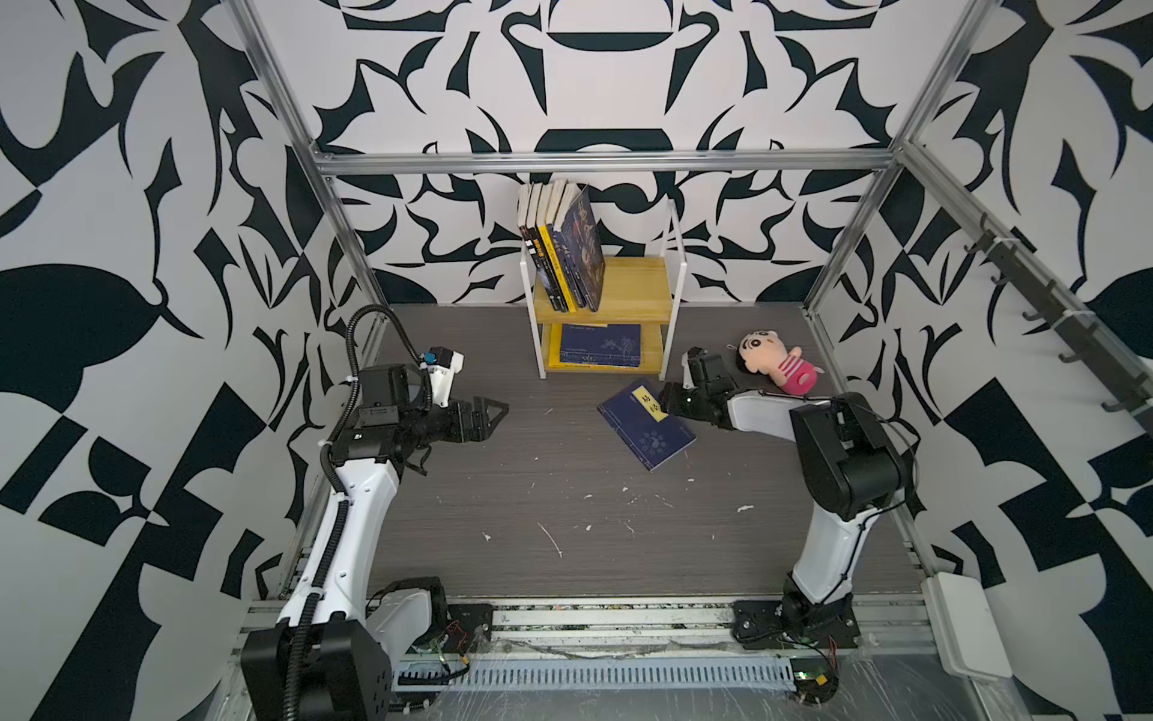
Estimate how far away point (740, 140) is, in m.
0.944
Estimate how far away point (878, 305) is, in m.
1.020
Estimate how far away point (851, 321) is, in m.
1.127
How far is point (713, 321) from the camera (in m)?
1.238
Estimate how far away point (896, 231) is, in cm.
98.5
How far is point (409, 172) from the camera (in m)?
0.989
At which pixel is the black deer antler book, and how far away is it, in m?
(550, 272), 0.860 m
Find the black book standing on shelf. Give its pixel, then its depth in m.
(526, 232), 0.800 m
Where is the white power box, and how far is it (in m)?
(967, 635), 0.704 m
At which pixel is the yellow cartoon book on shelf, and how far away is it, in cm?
(555, 360), 106.3 cm
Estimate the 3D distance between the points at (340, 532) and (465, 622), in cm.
39.6
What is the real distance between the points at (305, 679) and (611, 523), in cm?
55.4
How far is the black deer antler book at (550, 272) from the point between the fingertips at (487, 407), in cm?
27.7
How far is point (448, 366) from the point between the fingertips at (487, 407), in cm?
11.5
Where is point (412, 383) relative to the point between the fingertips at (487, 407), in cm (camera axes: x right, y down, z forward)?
-8.2, -5.1, -13.5
